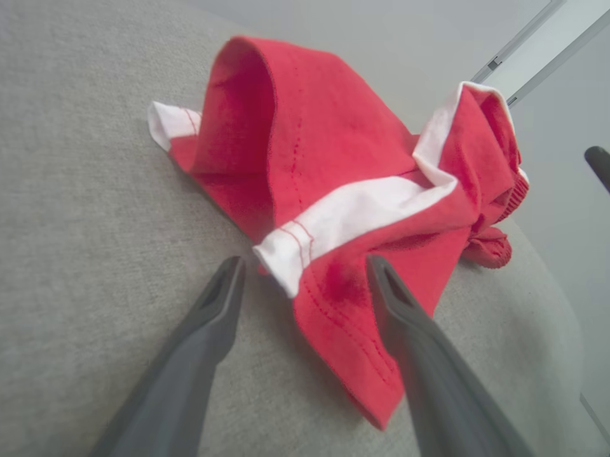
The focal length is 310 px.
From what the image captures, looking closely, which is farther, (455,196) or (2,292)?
(455,196)

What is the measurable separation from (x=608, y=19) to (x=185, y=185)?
103.4 centimetres

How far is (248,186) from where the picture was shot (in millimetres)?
132

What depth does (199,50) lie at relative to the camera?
0.197 meters

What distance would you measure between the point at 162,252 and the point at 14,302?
0.138 feet

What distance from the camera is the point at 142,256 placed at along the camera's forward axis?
10.8cm

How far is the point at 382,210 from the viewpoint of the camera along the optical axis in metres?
0.117

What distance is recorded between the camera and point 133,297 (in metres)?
0.099

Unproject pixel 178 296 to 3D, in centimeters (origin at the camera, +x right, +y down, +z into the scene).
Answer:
(-4.3, 2.3, 10.8)

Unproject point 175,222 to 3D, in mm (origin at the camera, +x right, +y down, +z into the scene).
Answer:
(-50, -2, 122)

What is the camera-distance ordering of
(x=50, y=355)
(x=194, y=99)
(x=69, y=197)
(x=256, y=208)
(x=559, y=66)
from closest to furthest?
1. (x=50, y=355)
2. (x=69, y=197)
3. (x=256, y=208)
4. (x=194, y=99)
5. (x=559, y=66)

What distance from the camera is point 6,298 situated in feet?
0.264

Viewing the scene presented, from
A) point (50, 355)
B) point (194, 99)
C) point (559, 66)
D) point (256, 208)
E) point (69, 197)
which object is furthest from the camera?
point (559, 66)

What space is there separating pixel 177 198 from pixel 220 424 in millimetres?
84

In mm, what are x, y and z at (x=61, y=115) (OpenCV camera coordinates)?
(-95, -44, 120)

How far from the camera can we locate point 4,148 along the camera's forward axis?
0.100 m

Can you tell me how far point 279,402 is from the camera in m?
0.110

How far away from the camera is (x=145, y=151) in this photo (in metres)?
0.134

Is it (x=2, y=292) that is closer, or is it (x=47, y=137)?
(x=2, y=292)

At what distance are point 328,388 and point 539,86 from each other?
0.979m

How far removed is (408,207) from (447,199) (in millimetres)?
25

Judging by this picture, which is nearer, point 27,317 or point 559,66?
point 27,317

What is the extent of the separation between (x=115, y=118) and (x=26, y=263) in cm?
7.4
